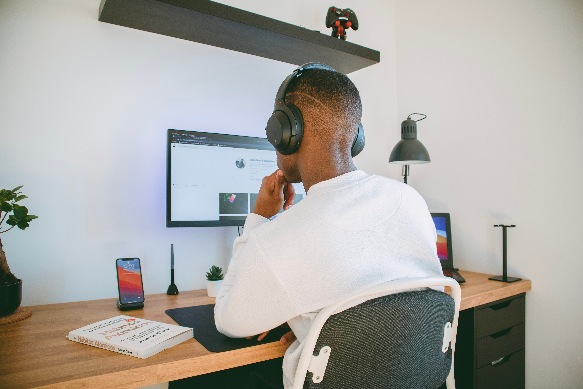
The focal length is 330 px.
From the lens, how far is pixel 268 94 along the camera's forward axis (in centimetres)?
171

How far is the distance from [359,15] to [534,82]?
1.03m

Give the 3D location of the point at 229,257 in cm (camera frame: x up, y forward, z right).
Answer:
(-29, 157, -29)

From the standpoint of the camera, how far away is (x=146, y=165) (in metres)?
1.39

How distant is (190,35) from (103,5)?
317mm

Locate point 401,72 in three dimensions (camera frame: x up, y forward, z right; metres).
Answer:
(0.77, 2.12, 0.69)

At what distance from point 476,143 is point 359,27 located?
970mm

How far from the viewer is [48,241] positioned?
1.21m

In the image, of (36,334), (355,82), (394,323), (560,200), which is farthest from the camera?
(355,82)

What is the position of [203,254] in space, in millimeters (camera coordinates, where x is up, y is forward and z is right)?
(-270, 1500, -396)

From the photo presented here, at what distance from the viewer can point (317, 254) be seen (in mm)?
659

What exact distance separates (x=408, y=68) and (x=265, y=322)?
1886mm

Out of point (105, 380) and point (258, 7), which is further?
point (258, 7)

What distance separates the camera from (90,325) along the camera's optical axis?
2.98 ft

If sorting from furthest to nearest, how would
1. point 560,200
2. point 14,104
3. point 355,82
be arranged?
point 355,82, point 560,200, point 14,104

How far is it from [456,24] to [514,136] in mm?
703

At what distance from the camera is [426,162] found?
1738mm

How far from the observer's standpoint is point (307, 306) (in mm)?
670

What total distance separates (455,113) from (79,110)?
176cm

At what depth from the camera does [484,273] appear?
1666mm

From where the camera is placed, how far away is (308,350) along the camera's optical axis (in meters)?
0.62

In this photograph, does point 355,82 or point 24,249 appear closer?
point 24,249
